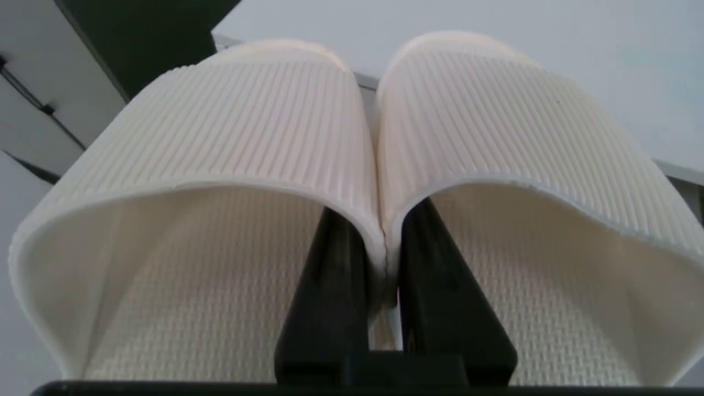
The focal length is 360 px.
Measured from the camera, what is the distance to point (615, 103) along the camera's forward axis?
0.954 feet

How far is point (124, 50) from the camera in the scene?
18.95 inches

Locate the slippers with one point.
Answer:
(220, 131)

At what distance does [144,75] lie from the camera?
0.521 metres

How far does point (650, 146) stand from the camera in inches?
10.44

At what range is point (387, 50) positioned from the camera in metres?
0.346
